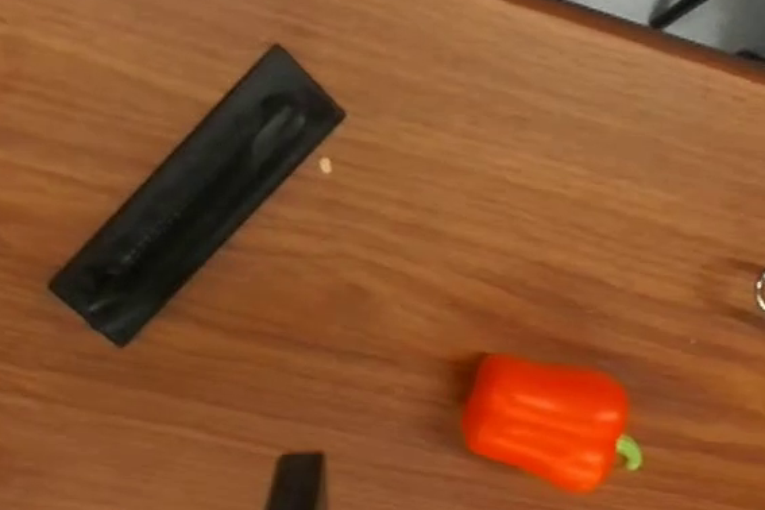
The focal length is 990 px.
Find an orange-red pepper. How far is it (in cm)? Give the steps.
Pixel: (545, 410)
Edges: (471, 393), (637, 449)
Apparent size = sqrt((637 - 471)^2 + (449 - 393)^2) = 175 px
Physical size ≈ 7.0 cm
Distance = focal length * physical size / apparent size = 990 * 7.0 / 175 = 39.6 cm
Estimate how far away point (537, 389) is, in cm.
36.7
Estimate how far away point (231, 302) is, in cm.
37.0
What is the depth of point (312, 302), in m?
0.375
